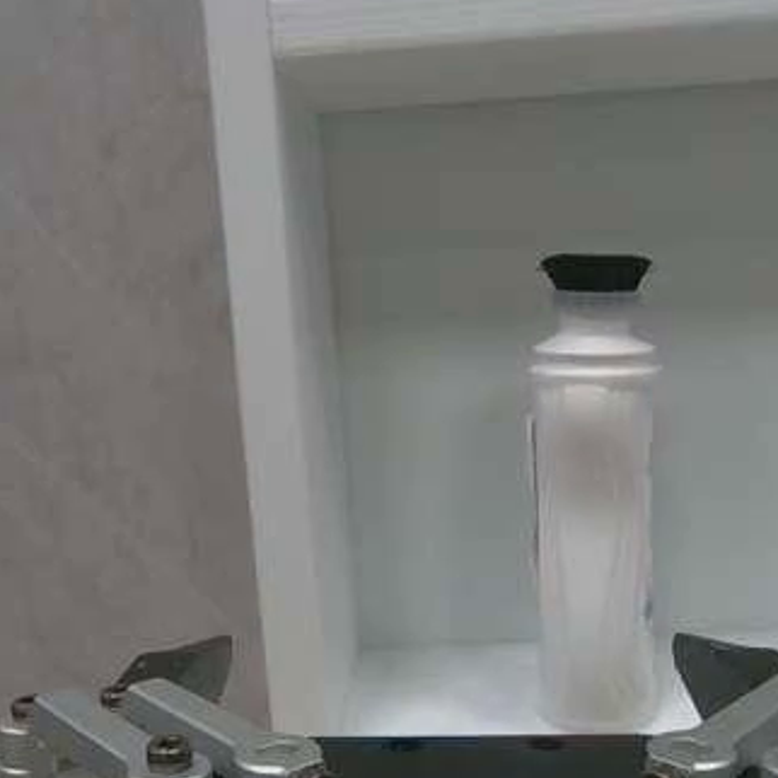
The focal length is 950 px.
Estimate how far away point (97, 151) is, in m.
0.358
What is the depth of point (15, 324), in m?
0.371
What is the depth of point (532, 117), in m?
0.339
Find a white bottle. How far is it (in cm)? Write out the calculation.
Pixel: (593, 508)
Edges: (535, 492), (651, 492)
Size in the image = 651 - 535 = 116 px
Real size: about 3.5 cm
Distance from the camera = focal length * real size / size in the image = 950 * 3.5 / 116 = 28.7 cm
